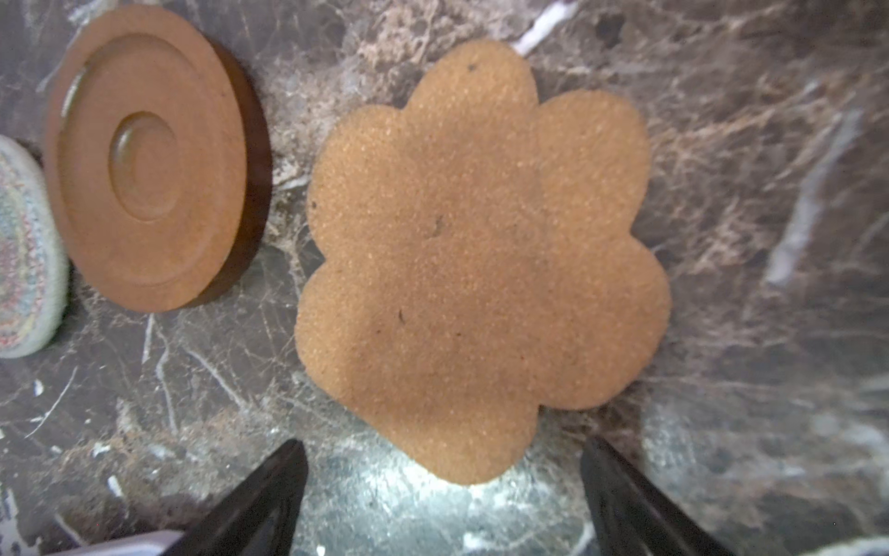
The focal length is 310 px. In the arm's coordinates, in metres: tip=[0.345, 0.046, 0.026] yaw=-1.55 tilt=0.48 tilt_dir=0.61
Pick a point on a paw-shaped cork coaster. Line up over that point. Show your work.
Paw-shaped cork coaster: pixel (486, 300)
Where the gripper would land: (447, 436)
Error right in the picture ≈ 0.013 m
Error up in the picture ≈ 0.044 m
Picture right, in the arm's axes = (cos(yaw), sin(yaw)) = (cos(-1.55), sin(-1.55)) = (0.021, -1.000)
Picture up, in the arm's axes = (-sin(yaw), cos(yaw)) = (1.000, 0.021)
Move = error right × picture right + error up × picture up = 0.013 × (0.021, -1.000) + 0.044 × (1.000, 0.021) = (0.044, -0.012) m
New position = tip + move = (0.345, 0.046) + (0.044, -0.012) = (0.389, 0.034) m
Length of the move = √(0.044² + (-0.012)²) = 0.046 m
Lined up before the move (within 0.02 m)? 0.046 ≥ 0.02, so no
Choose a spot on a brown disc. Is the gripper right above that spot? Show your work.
Brown disc: pixel (159, 161)
Where the gripper would land: (447, 436)
Error right in the picture ≈ -0.118 m
Error up in the picture ≈ 0.092 m
Picture right, in the arm's axes = (cos(yaw), sin(yaw)) = (cos(-1.55), sin(-1.55)) = (0.021, -1.000)
Picture up, in the arm's axes = (-sin(yaw), cos(yaw)) = (1.000, 0.021)
Move = error right × picture right + error up × picture up = -0.118 × (0.021, -1.000) + 0.092 × (1.000, 0.021) = (0.090, 0.120) m
New position = tip + move = (0.345, 0.046) + (0.090, 0.120) = (0.435, 0.166) m
Length of the move = √(0.090² + 0.120²) = 0.150 m
Lined up (within 0.02 m)? 0.150 ≥ 0.02, so no
